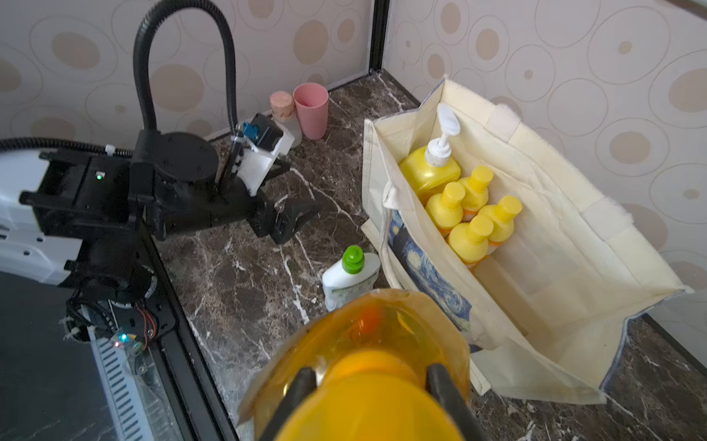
Of the spot at <436, 15> and the spot at <126, 420>, which one is farther from the camera? Answer: The spot at <436, 15>
How far apart, point to point, are the spot at <630, 287> and the spot at <570, 318>, in millimetres? Answer: About 133 mm
Tell me how far into the scene the spot at <630, 287> sits, measured from the camera. In millimetres, please. Answer: About 293 mm
How far would I have to move to get from the spot at <152, 242> to the spot at <558, 46> in a straight line, in millimetres? Answer: About 833 mm
How far is the spot at <560, 431> from the spot at <126, 420>, in millimetres? Answer: About 674 mm
How do the spot at <570, 318> and the spot at <152, 242> compare, which is closer to the camera? Answer: The spot at <570, 318>
Is the separation between the spot at <560, 431> and the camera under 300 mm? Answer: No
